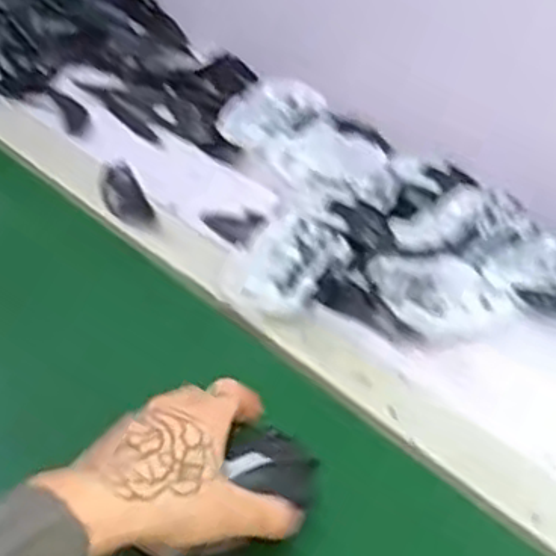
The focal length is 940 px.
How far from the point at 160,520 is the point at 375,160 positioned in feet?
1.545

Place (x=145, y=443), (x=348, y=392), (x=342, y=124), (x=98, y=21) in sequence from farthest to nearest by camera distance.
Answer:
(x=98, y=21), (x=342, y=124), (x=348, y=392), (x=145, y=443)

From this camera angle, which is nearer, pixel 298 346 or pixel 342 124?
pixel 298 346

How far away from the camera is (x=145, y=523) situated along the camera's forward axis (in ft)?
1.465

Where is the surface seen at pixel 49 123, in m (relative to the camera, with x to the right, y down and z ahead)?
(-0.222, -0.150, 0.909)

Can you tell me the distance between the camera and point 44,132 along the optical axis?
2.929 ft

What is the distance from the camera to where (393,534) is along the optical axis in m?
0.689

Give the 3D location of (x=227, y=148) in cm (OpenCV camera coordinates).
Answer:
(-4.8, -12.2, 89.1)

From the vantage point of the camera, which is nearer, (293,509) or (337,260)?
(293,509)

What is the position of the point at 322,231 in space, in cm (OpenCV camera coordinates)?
(3.6, -3.7, 75.4)

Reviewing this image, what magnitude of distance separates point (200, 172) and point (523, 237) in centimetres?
29.4

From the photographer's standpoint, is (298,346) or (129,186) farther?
(129,186)

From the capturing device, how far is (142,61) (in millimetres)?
1015

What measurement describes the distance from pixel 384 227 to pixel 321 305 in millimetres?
112

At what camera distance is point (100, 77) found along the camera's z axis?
978 mm

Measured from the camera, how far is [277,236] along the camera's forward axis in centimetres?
74.2

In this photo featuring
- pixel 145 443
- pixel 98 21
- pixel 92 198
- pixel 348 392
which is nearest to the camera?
pixel 145 443

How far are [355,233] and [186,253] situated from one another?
138 millimetres

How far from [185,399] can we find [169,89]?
0.510 m

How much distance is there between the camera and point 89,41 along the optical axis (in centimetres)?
102.3

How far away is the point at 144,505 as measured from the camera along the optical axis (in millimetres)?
445

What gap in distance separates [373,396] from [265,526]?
0.181m

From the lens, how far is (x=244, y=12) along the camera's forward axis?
1058mm
